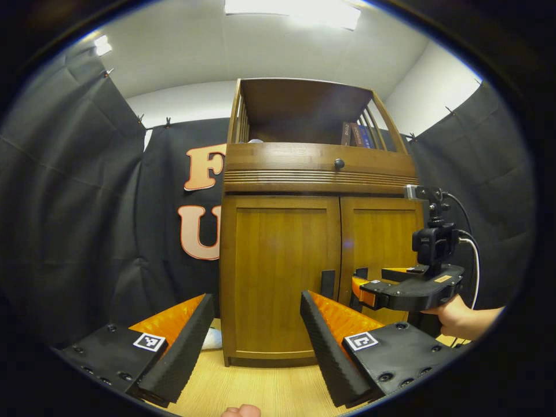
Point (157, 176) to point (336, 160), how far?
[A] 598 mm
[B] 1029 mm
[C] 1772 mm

B

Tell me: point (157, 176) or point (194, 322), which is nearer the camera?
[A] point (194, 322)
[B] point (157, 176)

A

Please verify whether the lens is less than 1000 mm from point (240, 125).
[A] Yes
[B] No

A

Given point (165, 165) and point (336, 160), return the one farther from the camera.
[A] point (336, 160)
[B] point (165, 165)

B

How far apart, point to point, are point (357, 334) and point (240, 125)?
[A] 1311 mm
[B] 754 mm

B

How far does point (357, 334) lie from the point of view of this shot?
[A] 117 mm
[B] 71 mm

B

